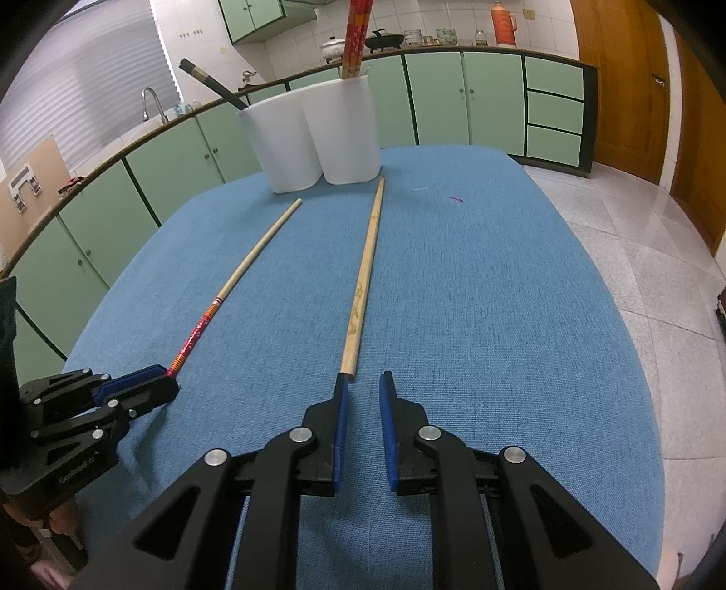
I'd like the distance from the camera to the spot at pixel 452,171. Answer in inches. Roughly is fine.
11 inches.
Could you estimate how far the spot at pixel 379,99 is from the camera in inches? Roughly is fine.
57 inches.
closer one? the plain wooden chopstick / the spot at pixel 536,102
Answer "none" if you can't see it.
The plain wooden chopstick.
